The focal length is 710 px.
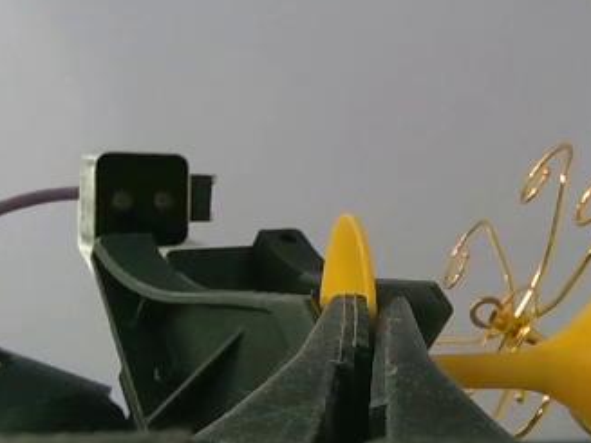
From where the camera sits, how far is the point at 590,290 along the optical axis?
76.6 centimetres

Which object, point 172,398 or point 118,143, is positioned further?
point 118,143

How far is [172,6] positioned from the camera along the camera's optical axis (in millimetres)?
726

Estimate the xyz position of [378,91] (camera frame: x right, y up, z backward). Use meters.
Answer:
(0.089, 0.138, -0.747)

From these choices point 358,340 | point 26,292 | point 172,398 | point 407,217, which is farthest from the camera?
point 407,217

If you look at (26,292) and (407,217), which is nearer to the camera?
(26,292)

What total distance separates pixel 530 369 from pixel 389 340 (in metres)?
0.067

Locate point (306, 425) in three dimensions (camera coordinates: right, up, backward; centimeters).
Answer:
(0.1, -2.3, -8.1)

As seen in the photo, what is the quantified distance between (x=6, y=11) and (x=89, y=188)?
0.470 metres

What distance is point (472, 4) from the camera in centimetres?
76.1

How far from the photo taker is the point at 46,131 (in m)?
0.709

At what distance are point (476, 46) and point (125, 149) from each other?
38.3 cm

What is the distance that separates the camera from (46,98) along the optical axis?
71.0 centimetres

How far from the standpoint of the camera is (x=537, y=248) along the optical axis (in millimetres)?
761

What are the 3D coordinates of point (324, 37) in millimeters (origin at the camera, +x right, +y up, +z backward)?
(31, 192, -742)

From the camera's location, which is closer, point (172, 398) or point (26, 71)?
point (172, 398)

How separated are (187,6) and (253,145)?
0.153m

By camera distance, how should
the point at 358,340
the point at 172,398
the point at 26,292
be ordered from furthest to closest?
the point at 26,292 > the point at 172,398 > the point at 358,340

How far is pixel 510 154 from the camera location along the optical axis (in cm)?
76.1

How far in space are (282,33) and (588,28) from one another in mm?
352

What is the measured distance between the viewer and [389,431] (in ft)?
0.254

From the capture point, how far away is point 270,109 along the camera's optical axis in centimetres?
73.4

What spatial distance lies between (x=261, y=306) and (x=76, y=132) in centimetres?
55.6
